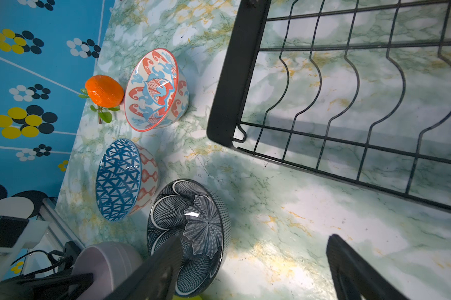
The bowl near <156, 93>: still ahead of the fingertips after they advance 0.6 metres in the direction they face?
no

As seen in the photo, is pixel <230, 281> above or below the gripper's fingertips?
below

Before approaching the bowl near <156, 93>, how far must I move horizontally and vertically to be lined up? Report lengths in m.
left by 0.172 metres, up by 0.035 metres

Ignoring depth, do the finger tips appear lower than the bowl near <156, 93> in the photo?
yes

